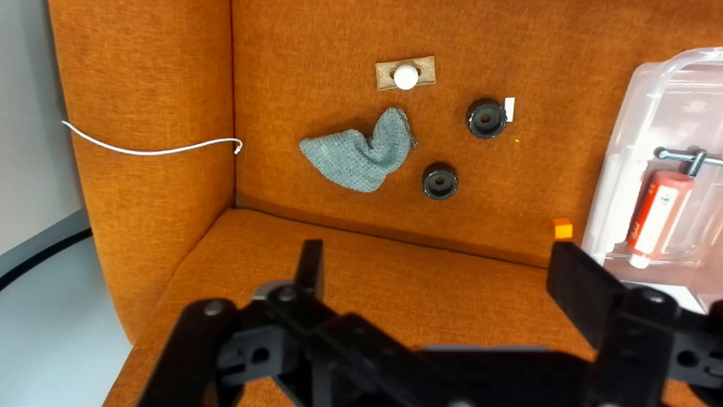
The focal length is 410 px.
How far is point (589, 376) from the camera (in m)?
0.08
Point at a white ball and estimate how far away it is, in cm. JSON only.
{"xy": [405, 74], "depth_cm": 61.7}
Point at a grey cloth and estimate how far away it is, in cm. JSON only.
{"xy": [355, 160], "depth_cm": 65.9}
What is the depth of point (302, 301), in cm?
11.3
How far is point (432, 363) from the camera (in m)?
0.08
